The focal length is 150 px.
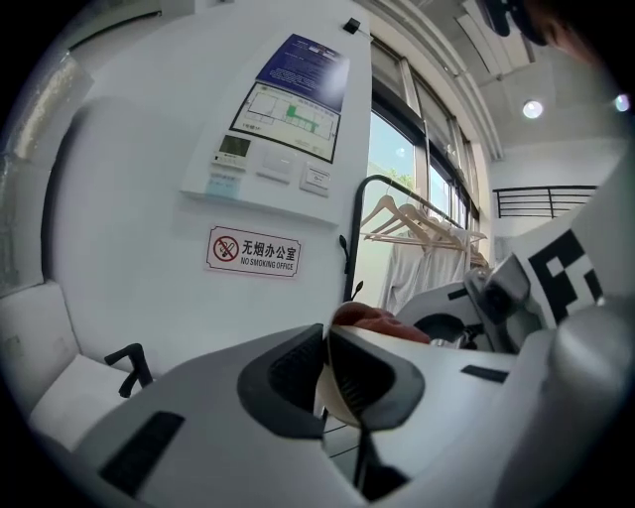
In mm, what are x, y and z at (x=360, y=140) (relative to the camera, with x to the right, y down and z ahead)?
(146, -407, 457)

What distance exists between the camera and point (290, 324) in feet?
1.410

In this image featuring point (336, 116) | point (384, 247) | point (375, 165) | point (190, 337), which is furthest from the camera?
point (375, 165)

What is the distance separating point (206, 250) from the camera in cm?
32.7

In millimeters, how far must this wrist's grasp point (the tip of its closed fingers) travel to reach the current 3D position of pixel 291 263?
331

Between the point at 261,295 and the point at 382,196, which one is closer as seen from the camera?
the point at 261,295

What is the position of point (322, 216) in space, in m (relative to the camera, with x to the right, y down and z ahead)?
(0.007, -0.099, 0.408)

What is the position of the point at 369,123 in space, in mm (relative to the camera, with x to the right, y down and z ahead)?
(197, -517, 472)

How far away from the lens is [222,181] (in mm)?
291

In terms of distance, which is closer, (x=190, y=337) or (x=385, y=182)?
(x=190, y=337)

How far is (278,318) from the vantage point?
415 mm

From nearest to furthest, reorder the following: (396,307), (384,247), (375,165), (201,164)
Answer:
(201,164) < (396,307) < (384,247) < (375,165)

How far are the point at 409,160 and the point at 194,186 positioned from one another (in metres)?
1.657

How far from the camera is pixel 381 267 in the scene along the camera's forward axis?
2.620ft

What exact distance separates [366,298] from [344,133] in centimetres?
78.1

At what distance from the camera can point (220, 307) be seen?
34.5cm

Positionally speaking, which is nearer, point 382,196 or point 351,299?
point 351,299

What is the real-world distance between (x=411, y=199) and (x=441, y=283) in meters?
0.373

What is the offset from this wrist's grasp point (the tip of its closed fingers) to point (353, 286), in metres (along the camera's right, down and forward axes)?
(0.100, 0.057, 0.359)

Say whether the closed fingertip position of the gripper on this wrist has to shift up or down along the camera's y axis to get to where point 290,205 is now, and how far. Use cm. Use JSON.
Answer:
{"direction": "up", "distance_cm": 17.2}

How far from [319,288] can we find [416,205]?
1.838 ft

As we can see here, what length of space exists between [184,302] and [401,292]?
2.828ft

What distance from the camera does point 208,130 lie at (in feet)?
0.843

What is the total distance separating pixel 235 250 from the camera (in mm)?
360

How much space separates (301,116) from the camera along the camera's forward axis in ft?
1.159

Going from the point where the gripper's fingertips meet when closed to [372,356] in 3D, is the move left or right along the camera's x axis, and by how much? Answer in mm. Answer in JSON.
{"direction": "right", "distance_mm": 19}

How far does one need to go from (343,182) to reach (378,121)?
1179 millimetres
